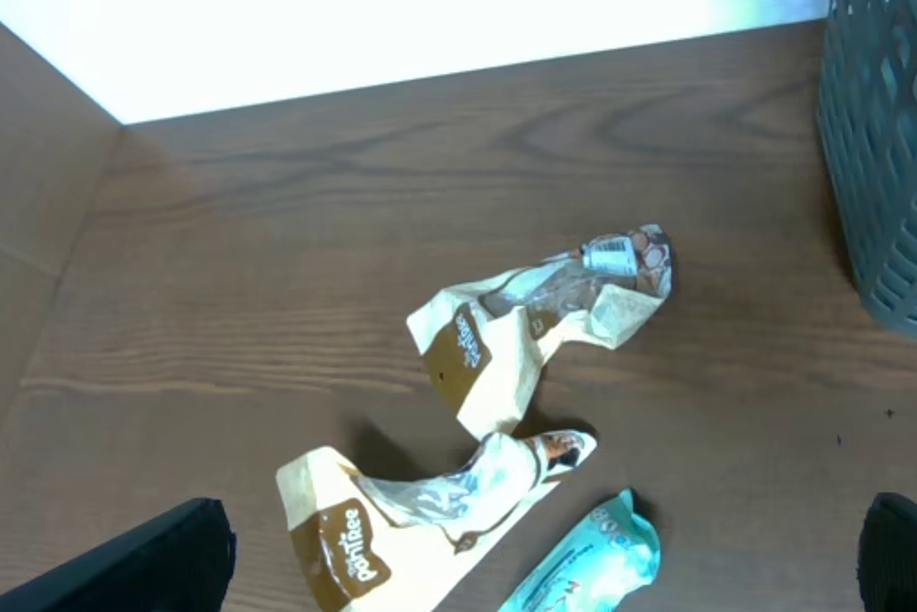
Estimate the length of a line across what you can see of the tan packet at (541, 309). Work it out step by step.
True size ≈ 21.8 cm
Edges: (440, 390), (648, 225)
Size in the image = √((648 − 440)² + (390 − 225)²) = 265 px
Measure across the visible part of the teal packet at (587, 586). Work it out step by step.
True size ≈ 5.1 cm
Edges: (554, 551), (611, 611)
Size in the image = √((611 − 554)² + (611 − 551)²) = 83 px
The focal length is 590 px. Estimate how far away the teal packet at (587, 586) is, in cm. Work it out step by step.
Depth = focal length × true size ÷ size in the image = 590 × 5.1 ÷ 83 = 36.3 cm
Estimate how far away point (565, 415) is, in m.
0.45
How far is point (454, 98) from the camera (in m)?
0.61
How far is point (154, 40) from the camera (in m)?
0.62
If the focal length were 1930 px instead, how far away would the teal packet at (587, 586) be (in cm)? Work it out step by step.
Depth = focal length × true size ÷ size in the image = 1930 × 5.1 ÷ 83 = 118.6 cm
